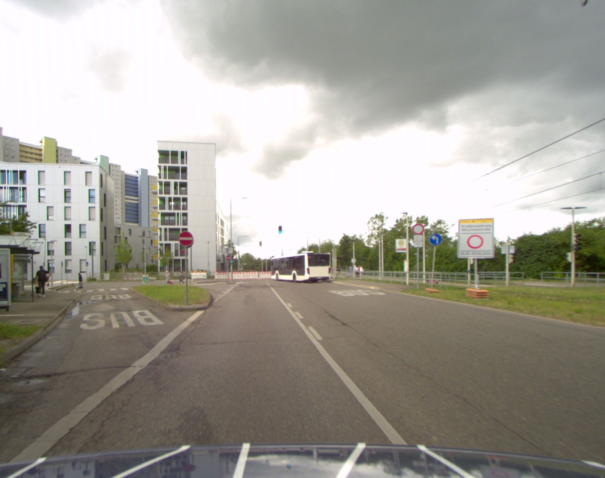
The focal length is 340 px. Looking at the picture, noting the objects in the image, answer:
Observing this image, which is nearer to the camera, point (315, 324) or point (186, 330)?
point (186, 330)

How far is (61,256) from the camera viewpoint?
159 ft

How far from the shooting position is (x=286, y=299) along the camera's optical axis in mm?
17075

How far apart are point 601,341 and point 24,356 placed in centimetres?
1152

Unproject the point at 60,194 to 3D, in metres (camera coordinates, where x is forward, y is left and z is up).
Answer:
(49.10, 38.41, 7.07)

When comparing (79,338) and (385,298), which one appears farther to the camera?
(385,298)

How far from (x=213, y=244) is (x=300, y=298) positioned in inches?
1850

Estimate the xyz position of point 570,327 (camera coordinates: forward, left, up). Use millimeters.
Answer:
(8947, -6099, -2117)

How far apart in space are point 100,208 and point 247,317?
167ft

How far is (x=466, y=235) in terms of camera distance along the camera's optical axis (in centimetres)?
1536

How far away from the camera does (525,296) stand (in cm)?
1795

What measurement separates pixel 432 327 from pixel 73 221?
56698 mm

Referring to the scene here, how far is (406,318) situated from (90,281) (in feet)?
153

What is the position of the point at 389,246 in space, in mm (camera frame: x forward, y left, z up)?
(68007, -15424, -1683)

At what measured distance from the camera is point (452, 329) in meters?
8.83

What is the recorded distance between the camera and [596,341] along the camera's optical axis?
7.64m

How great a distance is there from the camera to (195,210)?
60.8 m

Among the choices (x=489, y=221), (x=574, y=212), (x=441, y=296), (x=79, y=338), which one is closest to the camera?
(x=79, y=338)

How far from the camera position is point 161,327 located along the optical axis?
9154mm

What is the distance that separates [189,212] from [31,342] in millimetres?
56376

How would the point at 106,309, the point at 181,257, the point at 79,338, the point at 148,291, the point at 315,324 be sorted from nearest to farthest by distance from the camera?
the point at 79,338 < the point at 315,324 < the point at 106,309 < the point at 148,291 < the point at 181,257

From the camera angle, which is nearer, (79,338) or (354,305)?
(79,338)

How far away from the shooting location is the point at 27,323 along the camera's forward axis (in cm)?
858
